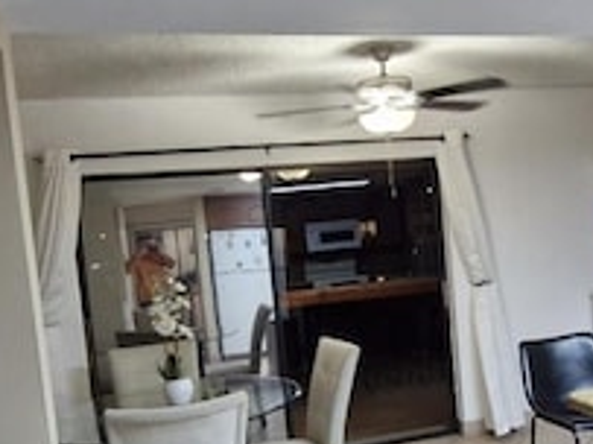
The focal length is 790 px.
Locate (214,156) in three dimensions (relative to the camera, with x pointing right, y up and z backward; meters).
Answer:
(-0.45, 0.37, -4.79)

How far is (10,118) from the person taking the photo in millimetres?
2045

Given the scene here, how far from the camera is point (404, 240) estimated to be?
530cm

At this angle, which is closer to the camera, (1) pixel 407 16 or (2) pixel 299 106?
(1) pixel 407 16

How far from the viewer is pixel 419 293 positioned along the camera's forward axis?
5318mm

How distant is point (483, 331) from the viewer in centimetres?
495

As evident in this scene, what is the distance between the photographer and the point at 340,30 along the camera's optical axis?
2.47 metres

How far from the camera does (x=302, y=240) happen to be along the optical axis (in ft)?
16.8

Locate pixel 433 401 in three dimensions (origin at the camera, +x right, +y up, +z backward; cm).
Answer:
(98, -127, -539)

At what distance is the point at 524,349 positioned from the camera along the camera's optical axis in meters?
3.20

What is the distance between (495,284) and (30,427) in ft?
11.7

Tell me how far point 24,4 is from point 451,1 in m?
1.08

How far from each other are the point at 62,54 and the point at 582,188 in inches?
134

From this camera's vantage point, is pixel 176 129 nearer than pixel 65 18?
No

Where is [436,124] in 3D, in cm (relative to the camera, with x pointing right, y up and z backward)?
(91, 61, -501)

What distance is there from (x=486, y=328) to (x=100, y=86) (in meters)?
2.69

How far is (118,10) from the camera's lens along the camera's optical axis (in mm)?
2154

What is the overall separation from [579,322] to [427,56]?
2.40 meters

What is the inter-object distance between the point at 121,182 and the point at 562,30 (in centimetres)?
298

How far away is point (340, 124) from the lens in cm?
488

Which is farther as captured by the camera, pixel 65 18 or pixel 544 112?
pixel 544 112
